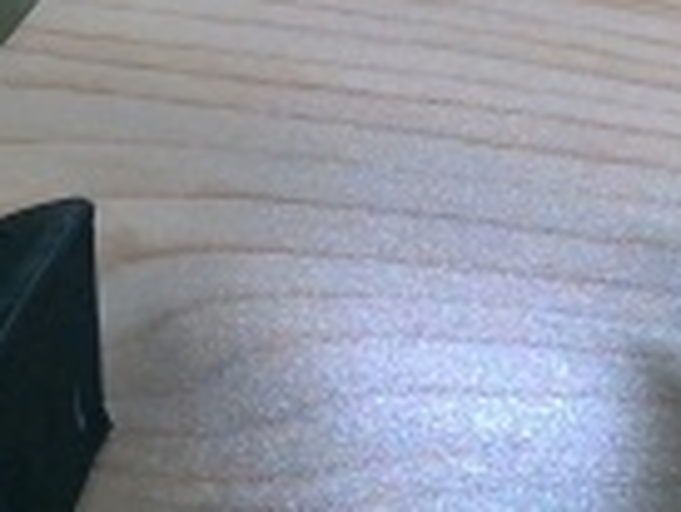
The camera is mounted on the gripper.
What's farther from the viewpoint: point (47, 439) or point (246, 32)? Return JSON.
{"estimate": "point (246, 32)"}

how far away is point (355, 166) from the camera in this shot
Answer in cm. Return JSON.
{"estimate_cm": 12.2}

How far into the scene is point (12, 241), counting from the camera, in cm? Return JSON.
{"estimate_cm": 8.3}

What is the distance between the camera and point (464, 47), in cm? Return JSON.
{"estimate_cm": 13.0}

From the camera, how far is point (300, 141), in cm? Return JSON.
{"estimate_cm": 12.3}

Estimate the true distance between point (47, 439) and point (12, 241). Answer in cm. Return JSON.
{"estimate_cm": 1.6}

